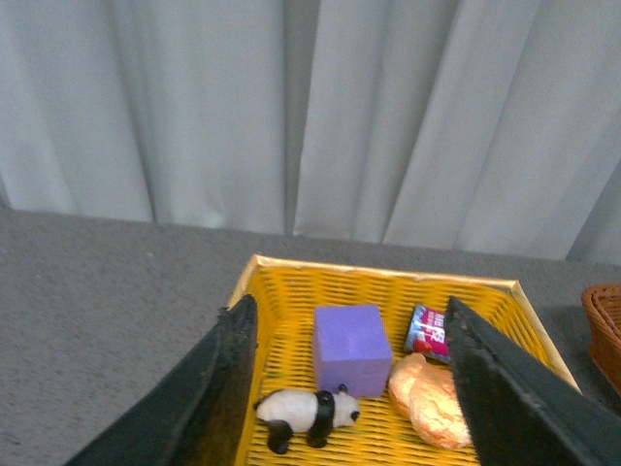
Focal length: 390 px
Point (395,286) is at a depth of 40.3 centimetres.
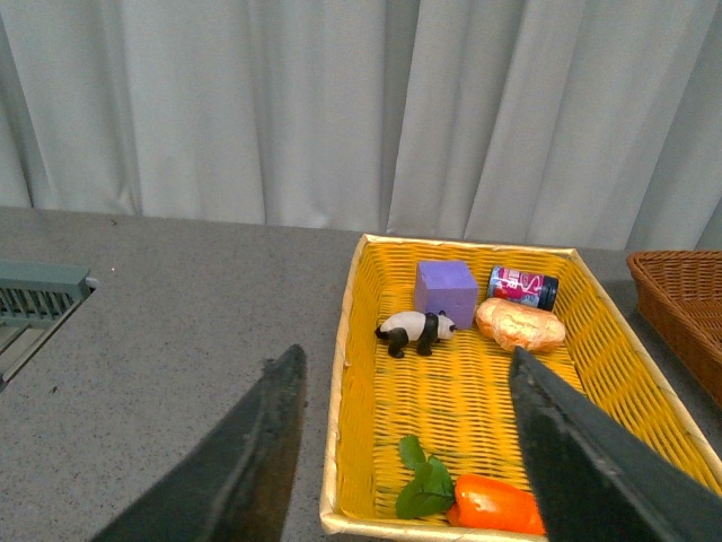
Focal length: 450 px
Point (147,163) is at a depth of 69.0 centimetres.
